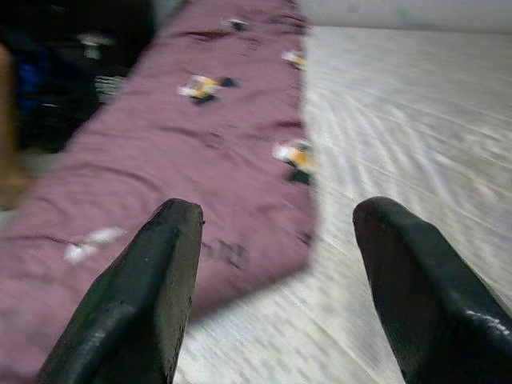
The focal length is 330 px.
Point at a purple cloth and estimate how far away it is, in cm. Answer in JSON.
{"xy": [154, 147], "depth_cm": 57.8}
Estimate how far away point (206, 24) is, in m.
1.036
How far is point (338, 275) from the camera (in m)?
0.401
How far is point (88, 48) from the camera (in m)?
1.067
